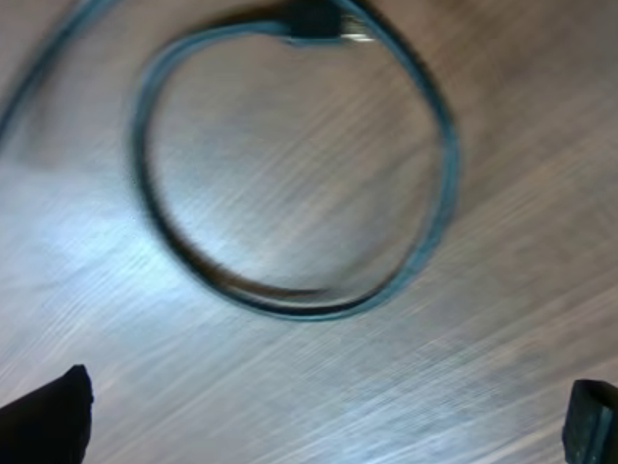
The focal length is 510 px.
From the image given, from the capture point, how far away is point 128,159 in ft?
0.647

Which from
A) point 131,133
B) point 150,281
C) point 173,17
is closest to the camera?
point 173,17

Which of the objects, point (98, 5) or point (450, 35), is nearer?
point (450, 35)

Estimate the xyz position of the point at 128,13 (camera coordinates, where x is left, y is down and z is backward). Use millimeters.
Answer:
(62, -76, -175)

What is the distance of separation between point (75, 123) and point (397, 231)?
13.0 centimetres

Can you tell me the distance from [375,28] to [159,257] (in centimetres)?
12.4

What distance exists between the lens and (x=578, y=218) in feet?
0.527

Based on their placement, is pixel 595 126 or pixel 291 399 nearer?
pixel 595 126

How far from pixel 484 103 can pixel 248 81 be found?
0.079m

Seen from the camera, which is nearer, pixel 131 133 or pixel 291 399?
pixel 131 133

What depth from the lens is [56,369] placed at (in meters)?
0.252

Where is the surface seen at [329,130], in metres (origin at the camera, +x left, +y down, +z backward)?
(-0.007, -0.035, -0.172)

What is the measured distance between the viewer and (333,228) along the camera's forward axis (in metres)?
0.185

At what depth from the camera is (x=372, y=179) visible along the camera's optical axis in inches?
6.86

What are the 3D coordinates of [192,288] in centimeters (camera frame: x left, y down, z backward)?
(4.8, 2.3, -21.2)

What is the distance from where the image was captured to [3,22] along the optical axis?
0.189 metres

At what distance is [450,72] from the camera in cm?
15.4

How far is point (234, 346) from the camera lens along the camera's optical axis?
0.218 meters

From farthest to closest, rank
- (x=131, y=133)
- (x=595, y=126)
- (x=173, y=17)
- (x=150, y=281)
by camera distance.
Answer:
(x=150, y=281) → (x=131, y=133) → (x=173, y=17) → (x=595, y=126)

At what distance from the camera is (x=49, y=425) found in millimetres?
84

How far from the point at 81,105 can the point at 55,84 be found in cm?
1.2

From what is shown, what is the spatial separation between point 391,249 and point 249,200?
5.6 centimetres

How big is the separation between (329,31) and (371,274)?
0.087 metres
